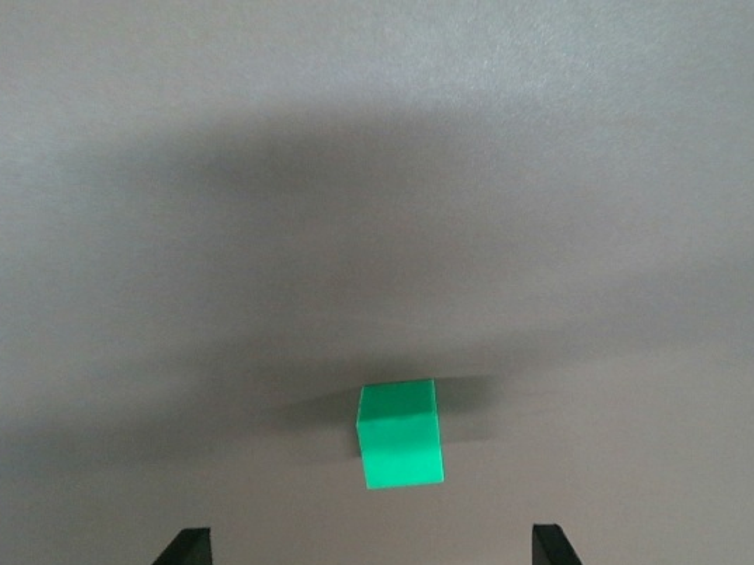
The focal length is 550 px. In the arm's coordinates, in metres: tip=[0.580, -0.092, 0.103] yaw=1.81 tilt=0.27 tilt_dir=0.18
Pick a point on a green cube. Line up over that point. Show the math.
Green cube: pixel (399, 433)
Spot straight below the gripper: (385, 399)
Offset right in the image ≈ 0.007 m
Offset up in the image ≈ -0.011 m
Image right, in the arm's axes = (cos(yaw), sin(yaw)) = (cos(1.81), sin(1.81)) = (-0.237, 0.972)
Image up, in the arm's axes = (-sin(yaw), cos(yaw)) = (-0.972, -0.237)
Move = offset right * image right + offset up * image up = 0.007 * (-0.237, 0.972) + (-0.011) * (-0.972, -0.237) = (0.009, 0.009) m
Goal = tip + move = (0.580, -0.092) + (0.009, 0.009) = (0.589, -0.083) m
Length of the move = sqrt(0.009^2 + 0.009^2) = 0.013 m
Lined up to begin with (within 0.02 m)? 0.013 < 0.02, so yes
